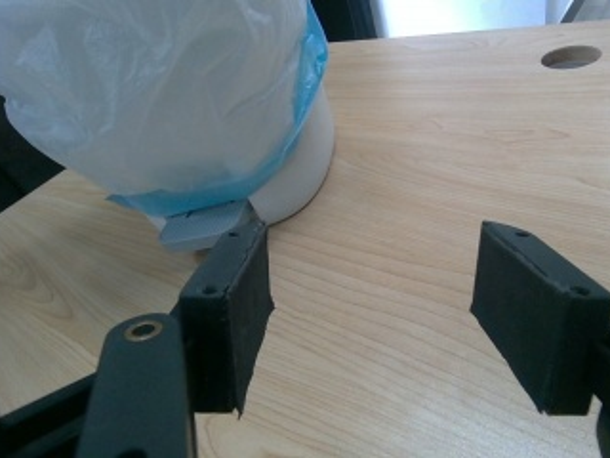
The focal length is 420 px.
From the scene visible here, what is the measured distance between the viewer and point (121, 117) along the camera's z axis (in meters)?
0.224

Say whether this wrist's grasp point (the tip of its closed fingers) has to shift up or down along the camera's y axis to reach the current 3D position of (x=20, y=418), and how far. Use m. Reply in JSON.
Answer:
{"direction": "down", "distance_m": 0.021}

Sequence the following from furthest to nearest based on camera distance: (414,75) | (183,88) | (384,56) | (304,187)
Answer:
1. (384,56)
2. (414,75)
3. (304,187)
4. (183,88)

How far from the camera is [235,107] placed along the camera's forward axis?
0.247 metres

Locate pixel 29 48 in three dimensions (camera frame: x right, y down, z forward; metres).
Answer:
(-0.128, -0.084, 0.202)

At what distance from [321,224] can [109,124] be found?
0.151 m

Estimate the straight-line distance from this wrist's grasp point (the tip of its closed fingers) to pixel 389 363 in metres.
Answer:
0.117

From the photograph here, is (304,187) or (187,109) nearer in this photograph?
(187,109)

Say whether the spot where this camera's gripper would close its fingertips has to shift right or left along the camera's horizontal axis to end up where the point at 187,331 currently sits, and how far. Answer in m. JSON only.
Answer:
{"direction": "left", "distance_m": 0.038}

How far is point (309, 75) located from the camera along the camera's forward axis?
0.287 meters

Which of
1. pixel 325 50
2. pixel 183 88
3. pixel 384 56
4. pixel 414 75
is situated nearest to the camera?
pixel 183 88

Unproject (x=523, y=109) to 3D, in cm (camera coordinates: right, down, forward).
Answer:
(18.1, -9.9, 33.0)

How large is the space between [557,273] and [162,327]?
2.80 inches

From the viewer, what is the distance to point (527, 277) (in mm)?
79

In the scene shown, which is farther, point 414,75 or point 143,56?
point 414,75

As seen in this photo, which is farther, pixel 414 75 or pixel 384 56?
pixel 384 56

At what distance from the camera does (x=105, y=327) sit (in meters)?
0.304

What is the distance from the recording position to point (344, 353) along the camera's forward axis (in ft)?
0.724

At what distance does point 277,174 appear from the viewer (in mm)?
299

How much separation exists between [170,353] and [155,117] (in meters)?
0.196

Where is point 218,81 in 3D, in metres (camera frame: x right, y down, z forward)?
(-0.047, -0.081, 0.231)

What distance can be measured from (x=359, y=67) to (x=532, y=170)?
303 millimetres

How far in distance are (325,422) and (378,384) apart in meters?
0.031

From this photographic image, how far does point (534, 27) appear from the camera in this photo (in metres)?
0.439

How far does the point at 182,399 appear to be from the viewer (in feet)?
0.180

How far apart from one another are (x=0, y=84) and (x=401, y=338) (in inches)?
9.87

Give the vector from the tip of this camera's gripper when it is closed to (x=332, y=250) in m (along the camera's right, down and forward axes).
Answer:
(0.002, 0.009, 0.172)
